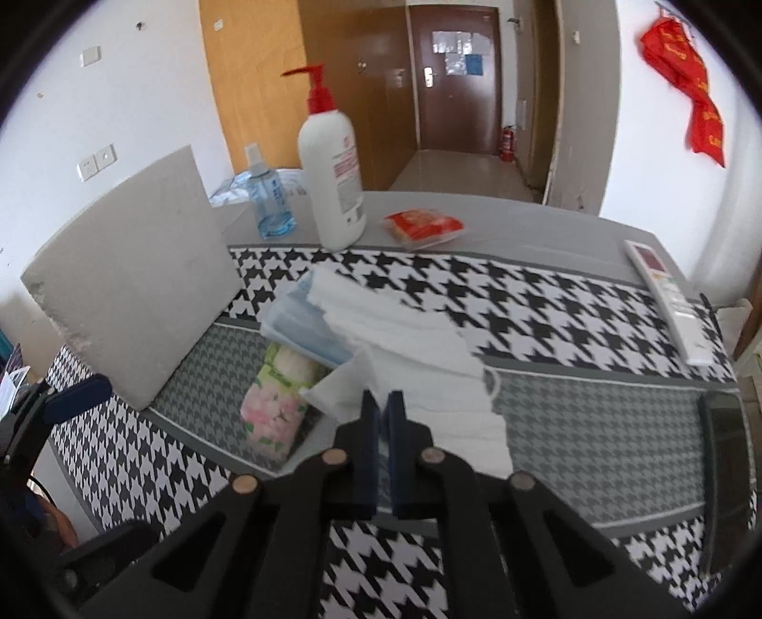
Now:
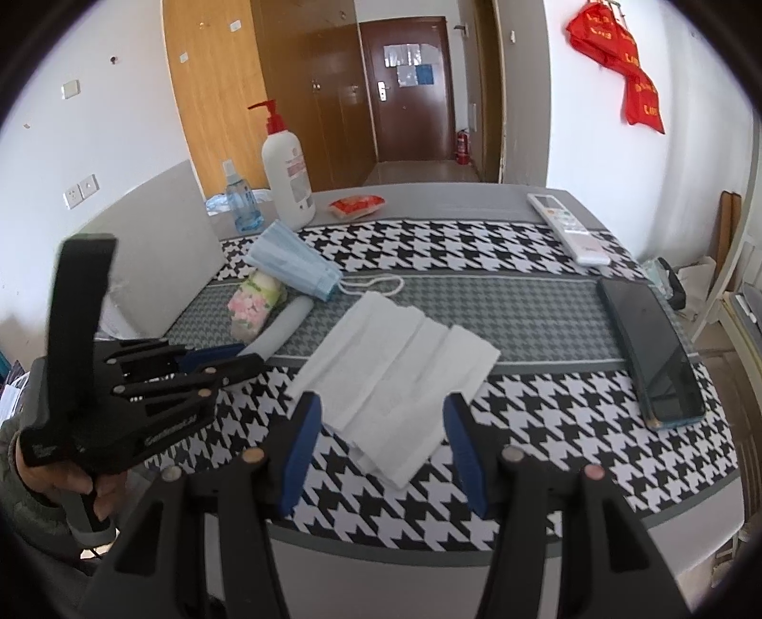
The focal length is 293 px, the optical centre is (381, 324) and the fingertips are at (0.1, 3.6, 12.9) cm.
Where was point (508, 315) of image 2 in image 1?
[620, 451]
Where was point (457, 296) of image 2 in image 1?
[568, 417]
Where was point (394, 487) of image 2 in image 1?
out of view
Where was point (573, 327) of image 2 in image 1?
[674, 463]
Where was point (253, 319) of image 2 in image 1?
[282, 436]
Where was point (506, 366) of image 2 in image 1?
[609, 529]
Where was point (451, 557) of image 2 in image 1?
out of view
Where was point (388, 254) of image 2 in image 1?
[475, 321]
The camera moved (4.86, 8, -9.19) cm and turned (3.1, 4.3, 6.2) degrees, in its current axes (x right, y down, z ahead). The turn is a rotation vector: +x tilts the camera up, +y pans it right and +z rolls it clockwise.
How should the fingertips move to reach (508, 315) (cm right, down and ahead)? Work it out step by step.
In image 1: (620, 451)
Lens distortion: too large to triangulate
Estimated depth ≈ 22.8 cm
Right of the camera ≈ 10.6 cm
Down from the camera ≈ -0.7 cm
Offset = (right, down, depth) − fingertips = (10.6, -0.7, 22.8) − (0.1, 3.6, 12.9) = (10.5, -4.3, 9.9) cm
If I closed now, would that point be between the fingertips? no
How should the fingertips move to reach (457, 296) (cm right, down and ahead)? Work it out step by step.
In image 1: (568, 417)
Lens distortion: too large to triangulate
Estimated depth ≈ 25.2 cm
Right of the camera ≈ 6.7 cm
Down from the camera ≈ -2.4 cm
Offset = (right, down, depth) − fingertips = (6.7, -2.4, 25.2) − (0.1, 3.6, 12.9) = (6.6, -6.0, 12.3) cm
If I closed now, would that point be between the fingertips? no
